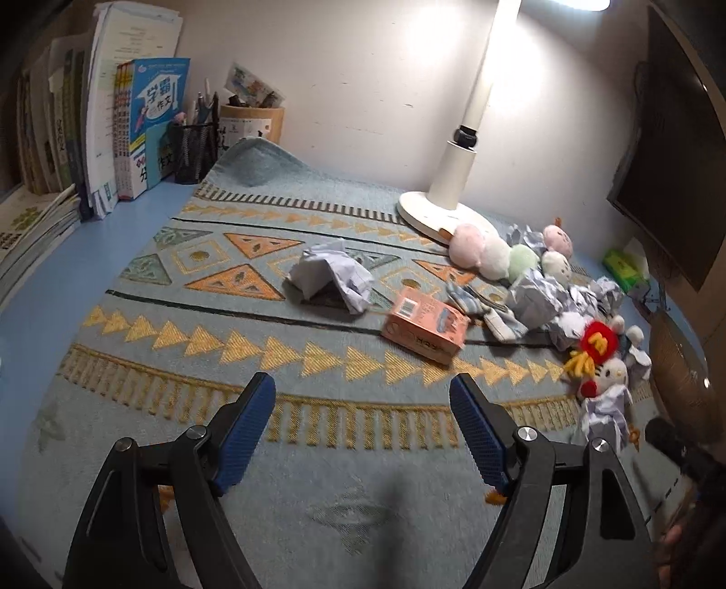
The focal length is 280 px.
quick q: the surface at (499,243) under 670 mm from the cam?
yes
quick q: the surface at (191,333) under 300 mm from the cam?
yes
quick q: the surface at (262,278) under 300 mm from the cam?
yes
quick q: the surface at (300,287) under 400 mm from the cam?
yes
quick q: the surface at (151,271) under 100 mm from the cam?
no
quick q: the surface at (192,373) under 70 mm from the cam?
no
